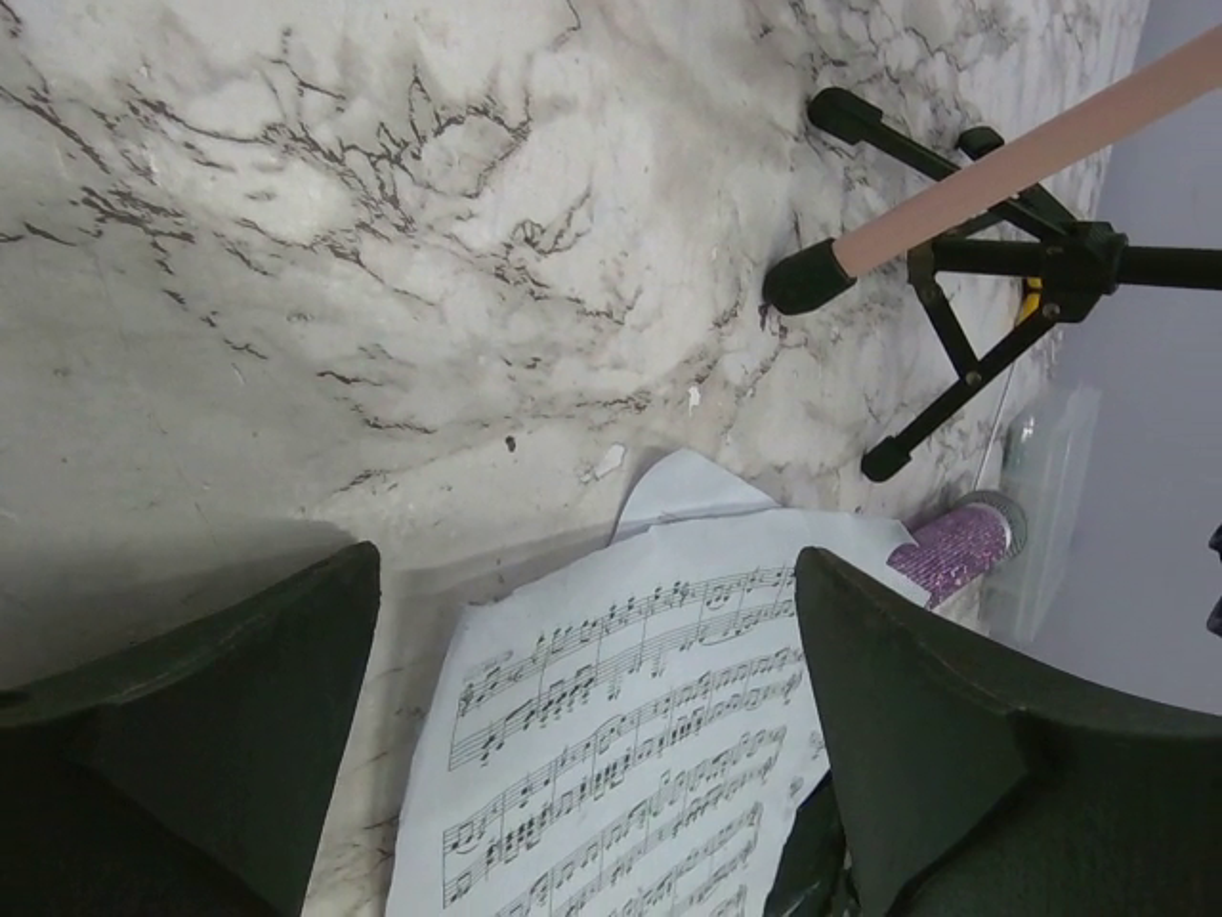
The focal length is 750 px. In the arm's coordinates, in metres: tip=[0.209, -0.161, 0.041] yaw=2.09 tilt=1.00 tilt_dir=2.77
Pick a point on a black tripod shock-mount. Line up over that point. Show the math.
Black tripod shock-mount: pixel (1079, 258)
Spot straight below the gripper: (464, 518)
Offset right in the image: about 0.225 m
Offset up in the image: about 0.052 m
Image right, in the arm's axes = (cos(yaw), sin(yaw)) = (cos(2.09), sin(2.09)) = (-0.496, 0.868)
Image up, in the arm's axes = (-sin(yaw), cos(yaw)) = (-0.868, -0.496)
Move = offset right * image right + offset up * image up = 0.225 * (-0.496, 0.868) + 0.052 * (-0.868, -0.496) = (-0.157, 0.170) m
Goal = tip + move = (0.209, -0.161) + (-0.157, 0.170) = (0.052, 0.009) m
Length of the move = sqrt((-0.157)^2 + 0.170^2) = 0.231 m
Already lined up (within 0.02 m)? 0.231 >= 0.02, so no
